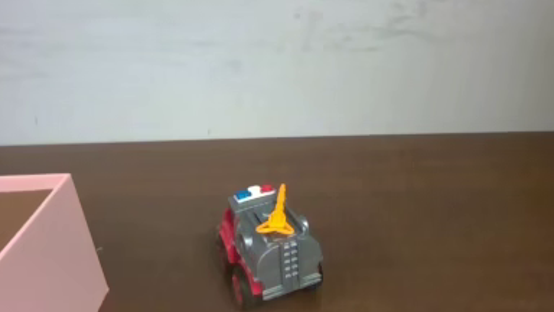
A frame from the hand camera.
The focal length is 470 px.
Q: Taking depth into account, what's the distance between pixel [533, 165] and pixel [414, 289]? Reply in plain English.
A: Roughly 276 mm.
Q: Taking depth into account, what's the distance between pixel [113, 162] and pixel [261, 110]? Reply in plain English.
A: Roughly 195 mm.
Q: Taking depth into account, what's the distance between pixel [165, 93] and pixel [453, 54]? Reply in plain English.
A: Roughly 367 mm.
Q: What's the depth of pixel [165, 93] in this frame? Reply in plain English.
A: I'd say 621 mm.
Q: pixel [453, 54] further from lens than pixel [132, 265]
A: yep
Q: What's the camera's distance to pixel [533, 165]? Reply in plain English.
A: 525 mm from the camera.
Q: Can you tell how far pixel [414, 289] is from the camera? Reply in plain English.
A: Estimated at 351 mm.
